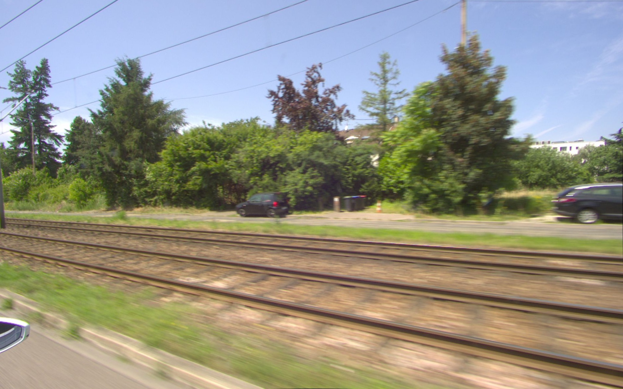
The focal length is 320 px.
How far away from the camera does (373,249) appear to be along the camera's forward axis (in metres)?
8.29

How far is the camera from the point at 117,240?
1073 centimetres

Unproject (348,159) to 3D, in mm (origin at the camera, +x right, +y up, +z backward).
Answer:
(2751, 3054, -24317)

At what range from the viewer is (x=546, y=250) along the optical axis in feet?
24.3

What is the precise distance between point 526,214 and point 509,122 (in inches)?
184

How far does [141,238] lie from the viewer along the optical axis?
10625 mm

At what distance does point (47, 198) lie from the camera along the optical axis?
4165cm

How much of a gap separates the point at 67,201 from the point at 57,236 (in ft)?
107

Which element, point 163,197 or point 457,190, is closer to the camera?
point 457,190

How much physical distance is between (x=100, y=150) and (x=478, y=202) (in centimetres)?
3208

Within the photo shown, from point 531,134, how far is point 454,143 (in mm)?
3914

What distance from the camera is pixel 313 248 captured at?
310 inches

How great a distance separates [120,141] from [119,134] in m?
0.68

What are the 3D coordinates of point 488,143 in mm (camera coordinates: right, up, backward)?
(8341, 2581, -15010)

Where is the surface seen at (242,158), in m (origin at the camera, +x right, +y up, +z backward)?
(-5.18, 3.05, -23.86)

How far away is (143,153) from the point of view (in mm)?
31463

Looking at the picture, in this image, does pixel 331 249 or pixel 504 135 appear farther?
pixel 504 135

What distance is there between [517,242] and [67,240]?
13.6 meters

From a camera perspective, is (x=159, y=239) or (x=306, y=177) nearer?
(x=159, y=239)

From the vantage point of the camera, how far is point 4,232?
1387 cm

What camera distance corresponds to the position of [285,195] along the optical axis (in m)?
20.8

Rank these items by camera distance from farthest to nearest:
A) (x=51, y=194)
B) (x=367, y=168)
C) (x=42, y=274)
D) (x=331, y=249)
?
(x=51, y=194) > (x=367, y=168) > (x=331, y=249) > (x=42, y=274)

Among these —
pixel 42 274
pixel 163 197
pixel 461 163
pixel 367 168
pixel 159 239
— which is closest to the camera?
pixel 42 274
